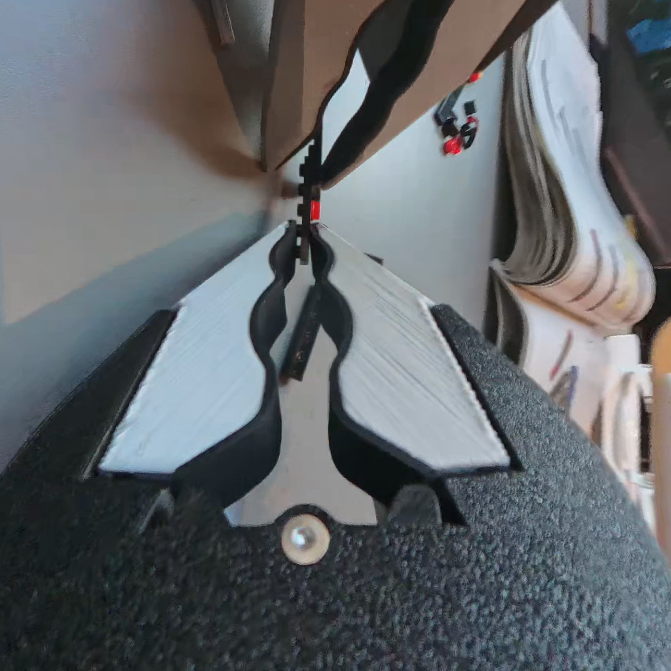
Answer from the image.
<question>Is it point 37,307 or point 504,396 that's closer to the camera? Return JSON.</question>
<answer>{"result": "point 504,396"}</answer>
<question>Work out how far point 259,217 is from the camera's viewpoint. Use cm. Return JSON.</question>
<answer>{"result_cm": 14.9}</answer>
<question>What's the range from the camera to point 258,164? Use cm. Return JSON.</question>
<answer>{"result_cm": 14.5}</answer>
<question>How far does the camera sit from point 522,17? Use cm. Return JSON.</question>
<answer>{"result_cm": 11.8}</answer>
